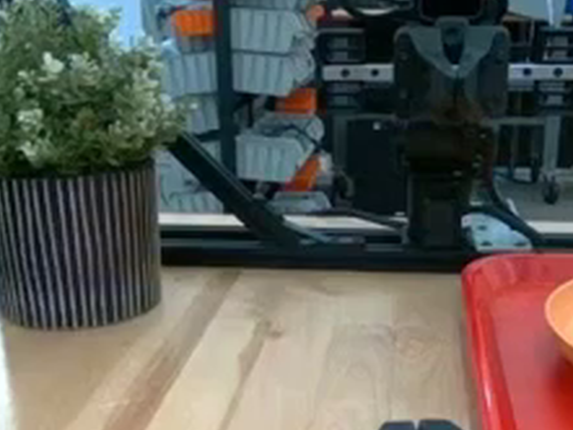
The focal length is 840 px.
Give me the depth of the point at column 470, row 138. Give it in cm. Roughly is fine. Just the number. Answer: 71
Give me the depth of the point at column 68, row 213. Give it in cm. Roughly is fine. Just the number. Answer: 60
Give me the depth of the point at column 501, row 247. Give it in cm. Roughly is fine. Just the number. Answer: 74
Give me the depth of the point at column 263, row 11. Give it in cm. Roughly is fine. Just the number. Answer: 285
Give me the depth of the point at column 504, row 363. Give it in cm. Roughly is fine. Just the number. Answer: 55
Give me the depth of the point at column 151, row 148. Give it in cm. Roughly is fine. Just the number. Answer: 62
